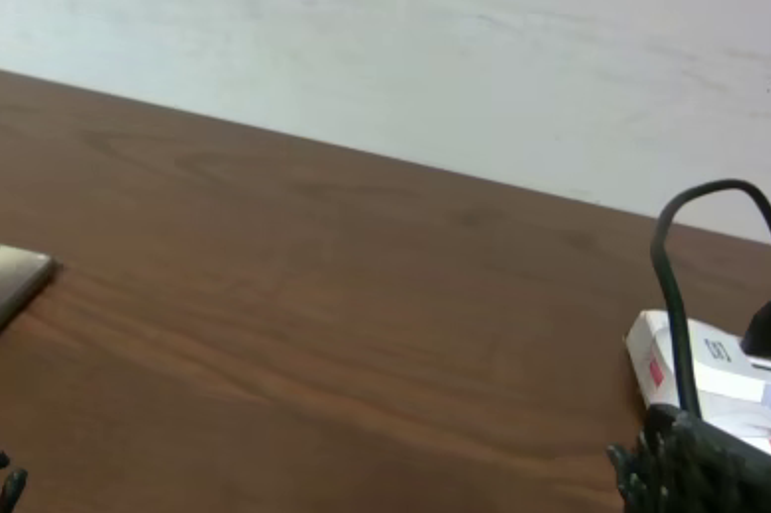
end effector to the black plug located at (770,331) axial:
19 centimetres.
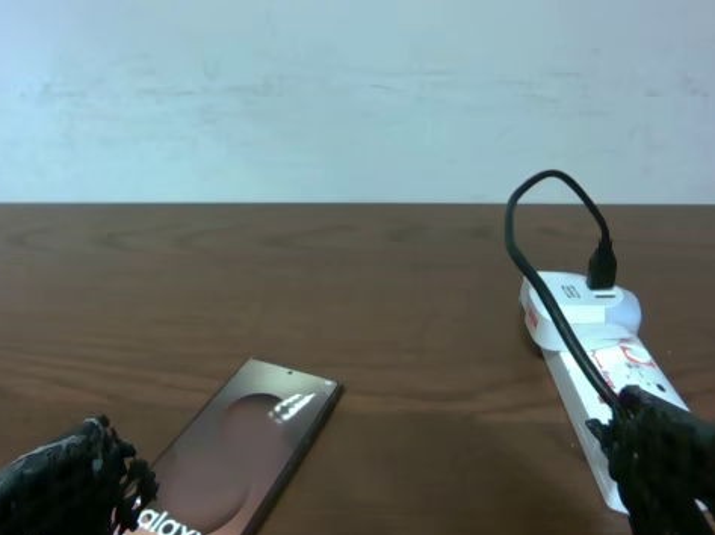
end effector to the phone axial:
14 centimetres.
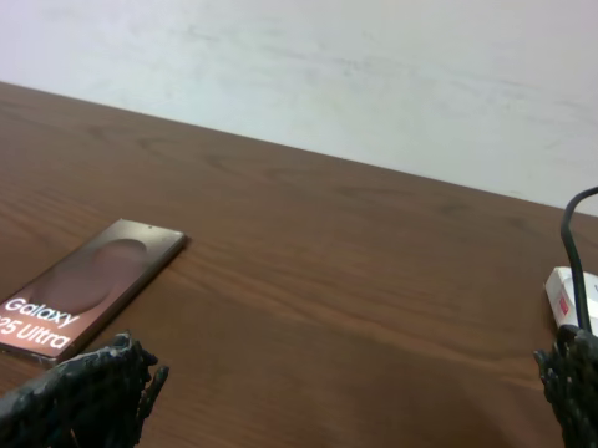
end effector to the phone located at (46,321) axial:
15 centimetres.
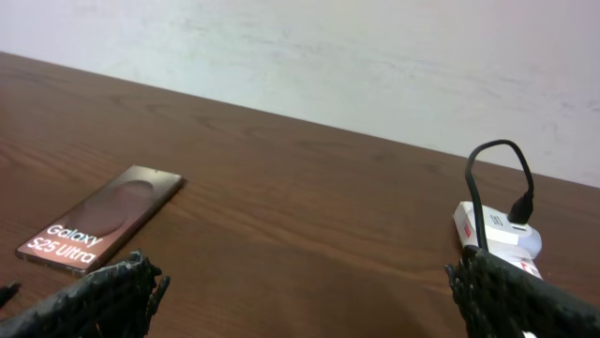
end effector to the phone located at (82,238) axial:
16 centimetres.
